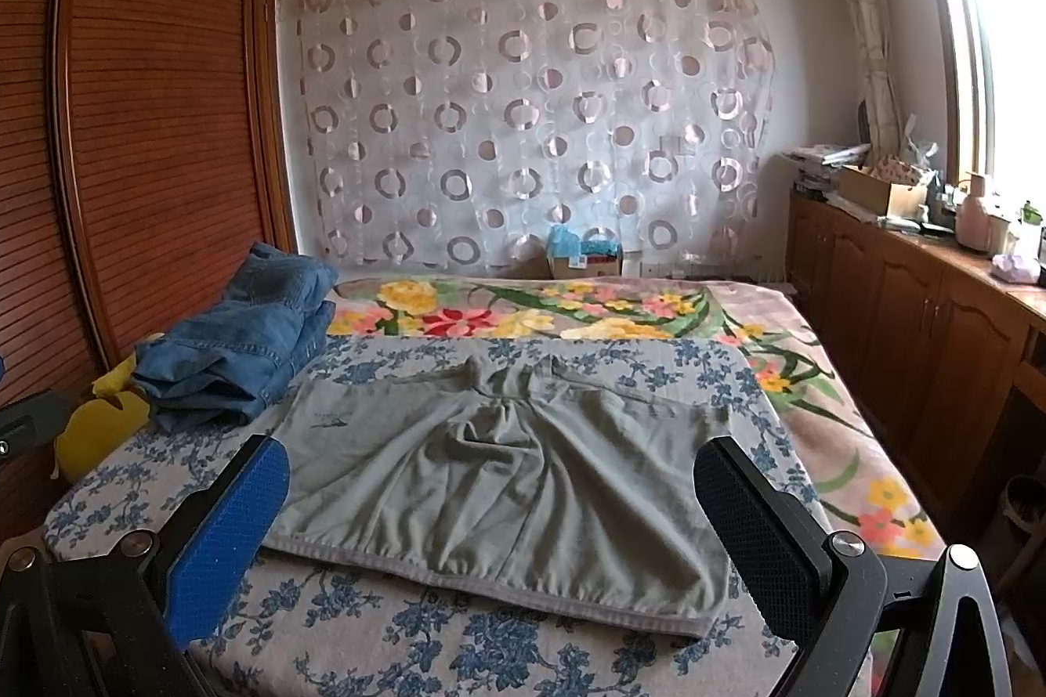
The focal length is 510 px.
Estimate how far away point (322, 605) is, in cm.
22.5
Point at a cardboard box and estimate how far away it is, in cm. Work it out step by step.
Location: (601, 261)
Edge pixels: (551, 268), (620, 266)
Size in the image = sqrt((620 - 551)**2 + (268 - 266)**2) = 69 px
Actual size ~ 29.5 cm
Depth = focal length * actual size / size in the image = 510 * 29.5 / 69 = 218.0 cm
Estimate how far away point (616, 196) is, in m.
2.176
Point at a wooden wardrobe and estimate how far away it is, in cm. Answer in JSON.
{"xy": [74, 119], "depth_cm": 69.6}
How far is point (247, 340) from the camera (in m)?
0.435
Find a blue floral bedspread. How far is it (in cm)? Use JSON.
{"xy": [383, 667], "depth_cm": 18.9}
